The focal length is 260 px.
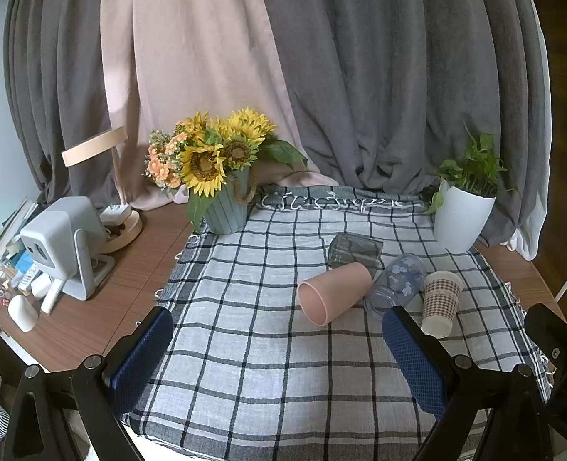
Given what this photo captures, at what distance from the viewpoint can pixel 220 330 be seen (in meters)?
0.37

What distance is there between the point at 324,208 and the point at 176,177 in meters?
0.39

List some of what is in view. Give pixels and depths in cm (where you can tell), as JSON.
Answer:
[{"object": "dark clear glass", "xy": [355, 250]}, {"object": "sunflower vase", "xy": [226, 202], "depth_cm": 52.7}, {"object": "checked cloth", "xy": [264, 353], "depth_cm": 33.5}, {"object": "brown houndstooth paper cup", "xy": [442, 303], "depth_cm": 31.9}, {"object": "white potted plant", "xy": [463, 214], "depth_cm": 43.4}, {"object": "pink cup", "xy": [332, 290], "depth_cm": 34.5}]

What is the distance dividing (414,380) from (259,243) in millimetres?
491

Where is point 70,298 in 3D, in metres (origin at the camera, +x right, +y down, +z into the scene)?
(-0.476, 0.150, 0.410)

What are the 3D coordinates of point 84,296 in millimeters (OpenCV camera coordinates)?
(-410, 134, 396)

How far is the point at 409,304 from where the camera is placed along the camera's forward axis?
1.270 feet

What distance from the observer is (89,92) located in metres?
0.54

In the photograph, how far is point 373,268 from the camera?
46.8cm

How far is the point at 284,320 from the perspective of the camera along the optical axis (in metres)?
0.38

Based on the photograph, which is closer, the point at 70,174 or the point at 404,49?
the point at 404,49

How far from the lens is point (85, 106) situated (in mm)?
553

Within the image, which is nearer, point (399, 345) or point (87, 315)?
point (399, 345)

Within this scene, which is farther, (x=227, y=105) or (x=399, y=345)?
(x=227, y=105)

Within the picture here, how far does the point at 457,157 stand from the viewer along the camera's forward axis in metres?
0.53

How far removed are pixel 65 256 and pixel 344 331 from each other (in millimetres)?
515

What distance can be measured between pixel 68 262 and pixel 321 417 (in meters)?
0.50

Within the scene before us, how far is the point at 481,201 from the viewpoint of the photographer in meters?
0.40
